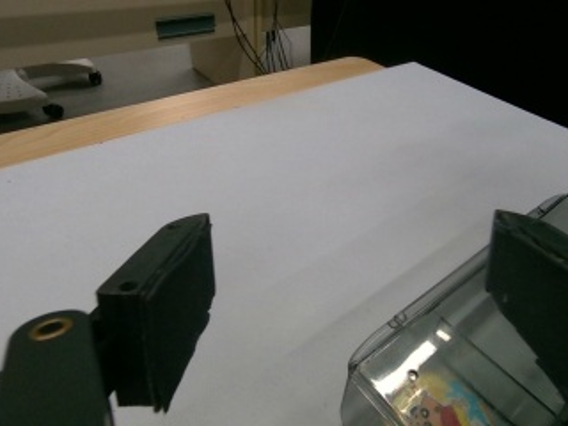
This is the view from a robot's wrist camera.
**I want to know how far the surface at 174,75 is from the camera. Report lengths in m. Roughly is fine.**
1.9 m

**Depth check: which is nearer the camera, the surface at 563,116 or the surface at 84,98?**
The surface at 563,116

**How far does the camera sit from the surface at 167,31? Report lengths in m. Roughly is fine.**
1.3 m

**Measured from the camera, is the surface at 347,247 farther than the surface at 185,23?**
No

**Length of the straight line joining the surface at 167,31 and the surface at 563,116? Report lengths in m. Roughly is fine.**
1.2 m

